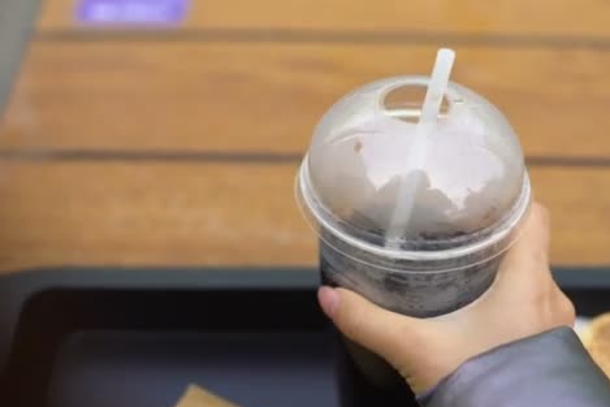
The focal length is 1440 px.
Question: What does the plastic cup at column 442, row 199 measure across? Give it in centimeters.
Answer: About 10.0 centimeters.

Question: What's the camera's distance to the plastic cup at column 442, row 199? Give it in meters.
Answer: It's about 0.589 meters away.

